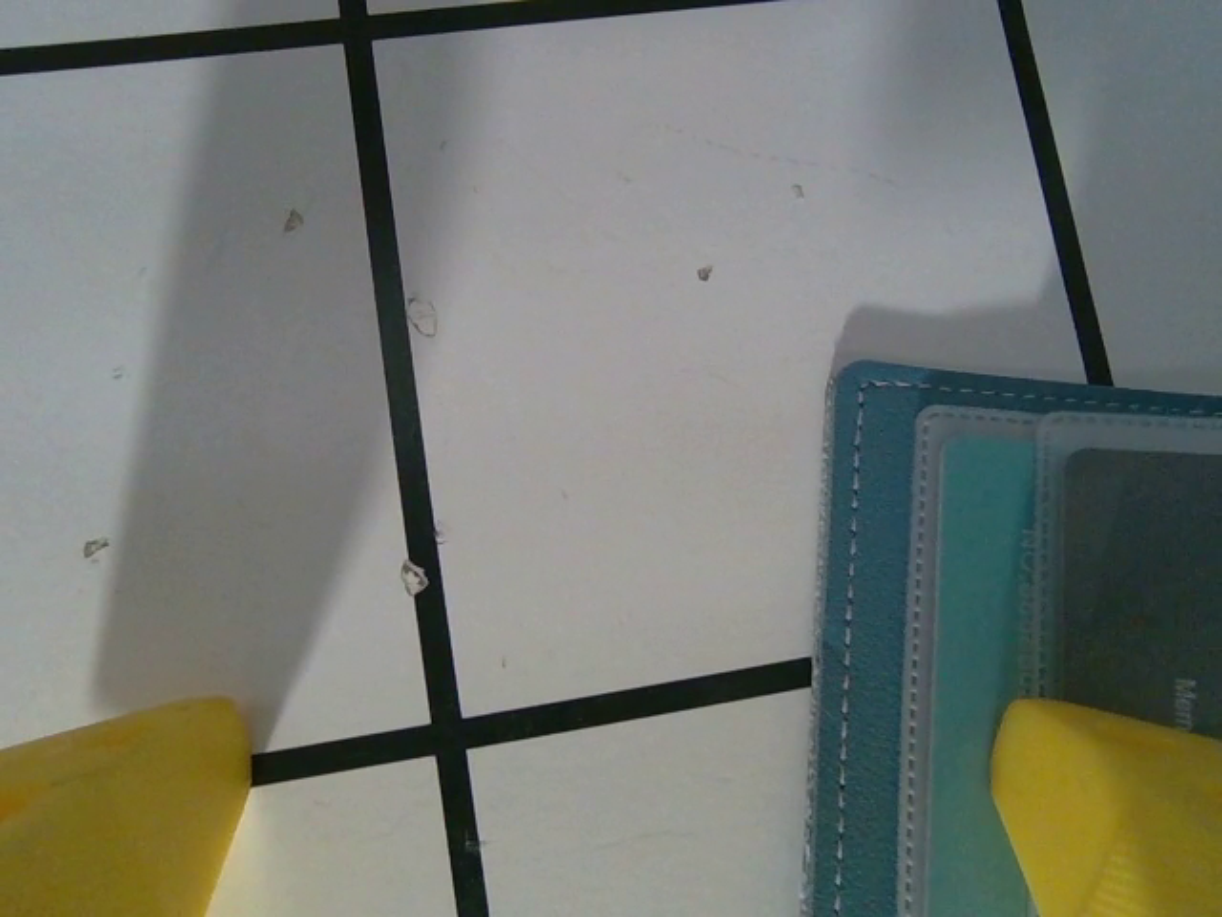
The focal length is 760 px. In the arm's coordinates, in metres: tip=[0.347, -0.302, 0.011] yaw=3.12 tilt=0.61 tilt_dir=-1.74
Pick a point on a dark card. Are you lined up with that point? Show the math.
Dark card: pixel (1142, 511)
Going straight down, the gripper lands at: (613, 728)
Gap right in the image ≈ 0.071 m
Gap up in the image ≈ 0.029 m
Image right, in the arm's axes = (cos(yaw), sin(yaw)) = (cos(3.12), sin(3.12)) = (-1.000, 0.022)
Image up, in the arm's axes = (-sin(yaw), cos(yaw)) = (-0.022, -1.000)
Move = gap right * image right + gap up * image up = 0.071 * (-1.000, 0.022) + 0.029 * (-0.022, -1.000) = (-0.072, -0.027) m
Goal = tip + move = (0.347, -0.302) + (-0.072, -0.027) = (0.275, -0.329) m
Distance to move = sqrt((-0.072)^2 + (-0.027)^2) = 0.077 m
Lined up (within 0.02 m)? 0.077 >= 0.02, so no
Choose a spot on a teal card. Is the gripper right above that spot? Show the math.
Teal card: pixel (986, 507)
Going straight down, the gripper lands at: (613, 728)
Gap right in the image ≈ 0.049 m
Gap up in the image ≈ 0.029 m
Image right, in the arm's axes = (cos(yaw), sin(yaw)) = (cos(3.12), sin(3.12)) = (-1.000, 0.022)
Image up, in the arm's axes = (-sin(yaw), cos(yaw)) = (-0.022, -1.000)
Move = gap right * image right + gap up * image up = 0.049 * (-1.000, 0.022) + 0.029 * (-0.022, -1.000) = (-0.050, -0.028) m
Goal = tip + move = (0.347, -0.302) + (-0.050, -0.028) = (0.297, -0.330) m
Distance to move = sqrt((-0.050)^2 + (-0.028)^2) = 0.057 m
Lined up (within 0.02 m)? 0.057 >= 0.02, so no
